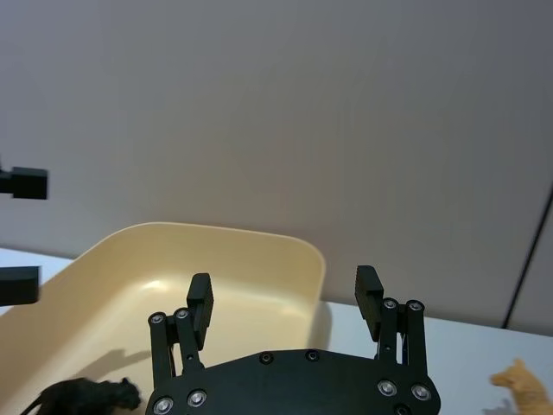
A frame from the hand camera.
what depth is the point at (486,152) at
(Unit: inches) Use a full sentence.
Looking through the camera, the point at (486,152) is about 11.3in away.

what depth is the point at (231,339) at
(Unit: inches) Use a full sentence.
Looking through the camera, the point at (231,339) is about 13.6in away.

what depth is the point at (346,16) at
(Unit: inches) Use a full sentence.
Looking through the camera, the point at (346,16) is about 10.3in away.

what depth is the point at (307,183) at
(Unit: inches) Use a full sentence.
Looking through the camera, the point at (307,183) is about 13.5in away.

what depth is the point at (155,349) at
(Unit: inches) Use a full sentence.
Looking through the camera, the point at (155,349) is about 5.4in away.

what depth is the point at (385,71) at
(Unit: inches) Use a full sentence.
Looking through the camera, the point at (385,71) is about 10.8in away.

